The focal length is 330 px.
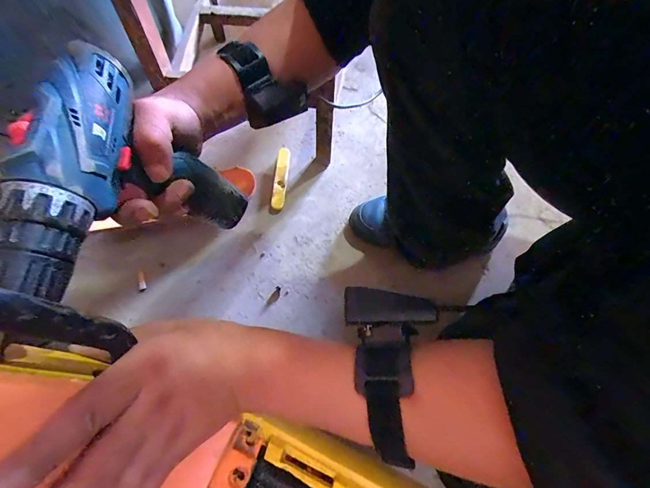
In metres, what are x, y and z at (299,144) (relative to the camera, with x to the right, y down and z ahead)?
(-0.058, -0.231, 0.756)

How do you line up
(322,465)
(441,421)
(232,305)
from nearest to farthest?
(441,421)
(322,465)
(232,305)

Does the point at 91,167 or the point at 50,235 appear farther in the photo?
the point at 91,167

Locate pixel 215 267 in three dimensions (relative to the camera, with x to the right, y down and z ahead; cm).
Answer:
(-20.7, 4.4, 61.4)

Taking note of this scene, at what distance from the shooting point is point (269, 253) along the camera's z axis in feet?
2.02

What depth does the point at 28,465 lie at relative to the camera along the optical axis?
14.5 centimetres

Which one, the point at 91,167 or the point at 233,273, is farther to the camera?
the point at 233,273

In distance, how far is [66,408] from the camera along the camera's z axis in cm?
15.9

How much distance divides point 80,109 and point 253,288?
422mm

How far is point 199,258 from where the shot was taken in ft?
2.05

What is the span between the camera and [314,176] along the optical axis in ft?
2.29

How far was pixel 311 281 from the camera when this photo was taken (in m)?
0.59

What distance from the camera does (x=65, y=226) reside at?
185 mm

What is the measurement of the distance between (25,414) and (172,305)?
43.6cm

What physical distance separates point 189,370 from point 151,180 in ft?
0.46

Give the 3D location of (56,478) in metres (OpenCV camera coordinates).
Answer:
(-0.125, 0.109, 0.151)

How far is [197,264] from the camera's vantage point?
617 mm

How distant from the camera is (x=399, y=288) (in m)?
0.57

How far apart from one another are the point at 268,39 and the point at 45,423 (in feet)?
1.16

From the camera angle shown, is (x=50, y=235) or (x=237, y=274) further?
(x=237, y=274)

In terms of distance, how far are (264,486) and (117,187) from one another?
0.26 m

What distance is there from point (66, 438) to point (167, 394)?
0.05 metres

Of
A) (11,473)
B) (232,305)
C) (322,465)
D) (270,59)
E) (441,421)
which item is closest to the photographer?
(11,473)
